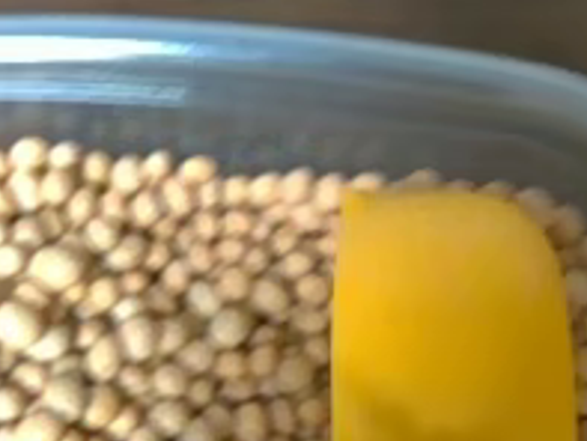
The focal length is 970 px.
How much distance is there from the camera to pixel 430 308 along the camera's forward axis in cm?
12.8

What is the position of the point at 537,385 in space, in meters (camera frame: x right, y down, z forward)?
(0.032, 0.022, 0.126)

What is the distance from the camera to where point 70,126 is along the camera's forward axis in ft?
0.556

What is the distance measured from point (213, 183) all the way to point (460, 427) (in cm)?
7.5

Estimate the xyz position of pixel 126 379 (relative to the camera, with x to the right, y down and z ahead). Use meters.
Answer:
(-0.028, 0.027, 0.162)

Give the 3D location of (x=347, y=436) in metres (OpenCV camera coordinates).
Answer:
(0.007, 0.027, 0.121)

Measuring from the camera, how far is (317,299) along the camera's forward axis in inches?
6.90

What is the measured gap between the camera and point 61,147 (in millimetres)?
172

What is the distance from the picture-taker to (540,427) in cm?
12.4

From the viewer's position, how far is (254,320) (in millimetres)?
174

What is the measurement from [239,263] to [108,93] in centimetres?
3.8

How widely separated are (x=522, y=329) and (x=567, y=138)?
50 millimetres

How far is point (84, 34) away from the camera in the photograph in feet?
0.521

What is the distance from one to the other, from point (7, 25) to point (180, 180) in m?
0.040

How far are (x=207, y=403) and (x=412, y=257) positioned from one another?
0.172 feet

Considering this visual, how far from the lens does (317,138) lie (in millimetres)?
175

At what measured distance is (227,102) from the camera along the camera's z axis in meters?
0.168

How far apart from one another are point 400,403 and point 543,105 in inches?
2.63
